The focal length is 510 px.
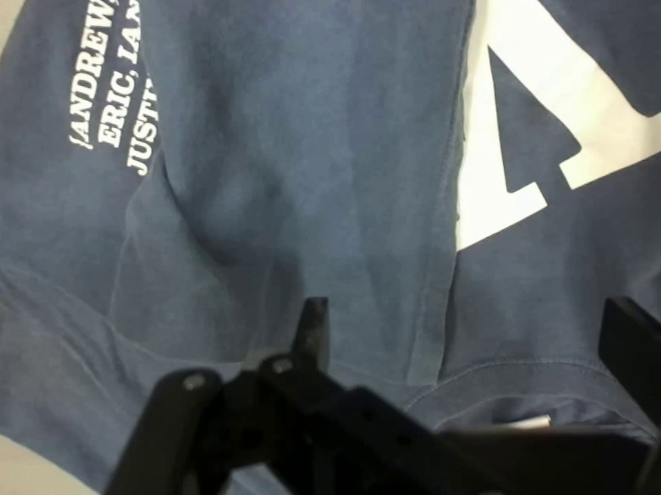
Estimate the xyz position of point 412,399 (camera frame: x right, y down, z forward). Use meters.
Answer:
(0.046, 0.085, 0.278)

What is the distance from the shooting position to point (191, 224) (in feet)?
0.804

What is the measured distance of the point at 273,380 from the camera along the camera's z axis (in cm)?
11.1

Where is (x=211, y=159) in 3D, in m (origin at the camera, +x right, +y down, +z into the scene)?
(-0.054, -0.040, 0.234)

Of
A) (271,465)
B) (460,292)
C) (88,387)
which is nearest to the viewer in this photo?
(271,465)

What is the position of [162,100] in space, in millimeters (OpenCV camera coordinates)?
(-74, -66, 230)

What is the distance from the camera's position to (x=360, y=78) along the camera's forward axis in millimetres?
221

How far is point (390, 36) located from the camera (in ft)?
0.688

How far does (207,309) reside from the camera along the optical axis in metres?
0.253

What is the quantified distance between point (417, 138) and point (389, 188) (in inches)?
1.05

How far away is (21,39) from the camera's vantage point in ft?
0.786

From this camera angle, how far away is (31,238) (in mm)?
282

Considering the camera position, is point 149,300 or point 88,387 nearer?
point 149,300

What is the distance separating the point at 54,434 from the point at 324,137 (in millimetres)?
260

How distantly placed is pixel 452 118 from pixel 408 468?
0.169 m

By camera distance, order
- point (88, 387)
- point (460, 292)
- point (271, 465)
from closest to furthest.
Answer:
point (271, 465) < point (460, 292) < point (88, 387)

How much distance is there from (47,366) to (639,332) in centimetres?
31.8

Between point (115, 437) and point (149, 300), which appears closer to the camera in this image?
point (149, 300)

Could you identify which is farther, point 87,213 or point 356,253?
point 87,213

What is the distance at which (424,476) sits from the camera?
0.241 feet

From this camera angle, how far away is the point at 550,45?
206 mm

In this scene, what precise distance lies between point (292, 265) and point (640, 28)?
0.600 ft

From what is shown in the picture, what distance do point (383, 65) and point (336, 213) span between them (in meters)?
0.071
